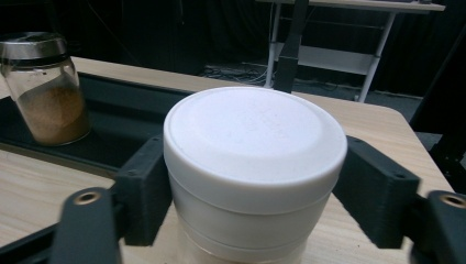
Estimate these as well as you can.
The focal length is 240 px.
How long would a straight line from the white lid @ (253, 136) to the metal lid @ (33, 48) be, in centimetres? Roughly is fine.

Approx. 26cm

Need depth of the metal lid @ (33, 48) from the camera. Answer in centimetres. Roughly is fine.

Approx. 22cm

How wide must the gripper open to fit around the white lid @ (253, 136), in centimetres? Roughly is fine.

Approx. 6cm

